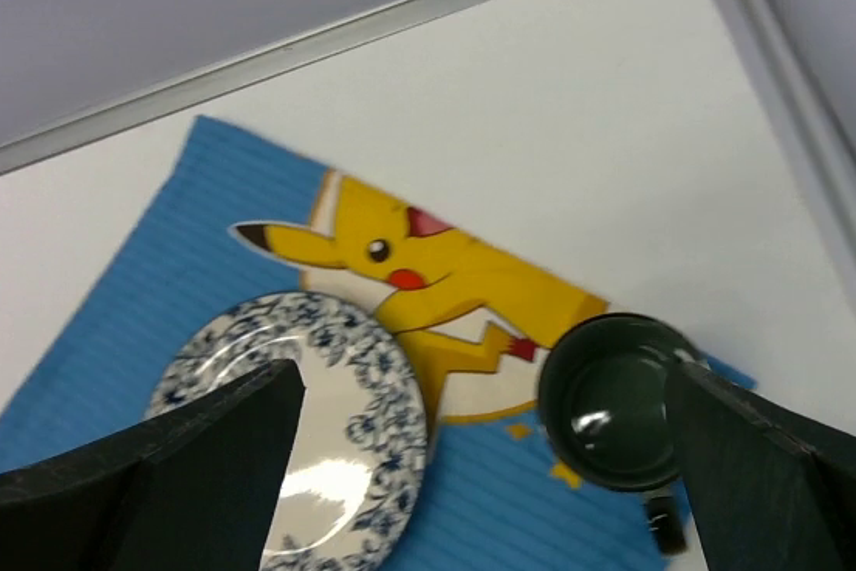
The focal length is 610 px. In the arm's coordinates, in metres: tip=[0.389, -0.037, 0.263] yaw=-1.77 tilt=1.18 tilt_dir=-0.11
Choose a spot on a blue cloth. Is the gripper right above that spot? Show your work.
Blue cloth: pixel (513, 564)
Where the gripper would land: (559, 431)
Gap right in the picture ≈ -0.040 m
Gap up in the picture ≈ -0.072 m
Picture right, in the arm's axes = (cos(yaw), sin(yaw)) = (cos(-1.77), sin(-1.77)) = (-0.198, -0.980)
Picture up, in the arm's axes = (-sin(yaw), cos(yaw)) = (0.980, -0.198)
Move = gap right × picture right + gap up × picture up = -0.040 × (-0.198, -0.980) + (-0.072) × (0.980, -0.198) = (-0.063, 0.053) m
New position = tip + move = (0.389, -0.037) + (-0.063, 0.053) = (0.326, 0.016) m
Length of the move = √((-0.063)² + 0.053²) = 0.082 m
Lined up (within 0.02 m)? 0.082 ≥ 0.02, so no
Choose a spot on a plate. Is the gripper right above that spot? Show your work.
Plate: pixel (352, 483)
Where the gripper would land: (559, 431)
Gap right in the picture ≈ -0.147 m
Gap up in the picture ≈ -0.025 m
Picture right, in the arm's axes = (cos(yaw), sin(yaw)) = (cos(-1.77), sin(-1.77)) = (-0.198, -0.980)
Picture up, in the arm's axes = (-sin(yaw), cos(yaw)) = (0.980, -0.198)
Move = gap right × picture right + gap up × picture up = -0.147 × (-0.198, -0.980) + (-0.025) × (0.980, -0.198) = (0.005, 0.149) m
New position = tip + move = (0.389, -0.037) + (0.005, 0.149) = (0.394, 0.112) m
Length of the move = √(0.005² + 0.149²) = 0.149 m
Lined up (within 0.02 m)? 0.149 ≥ 0.02, so no
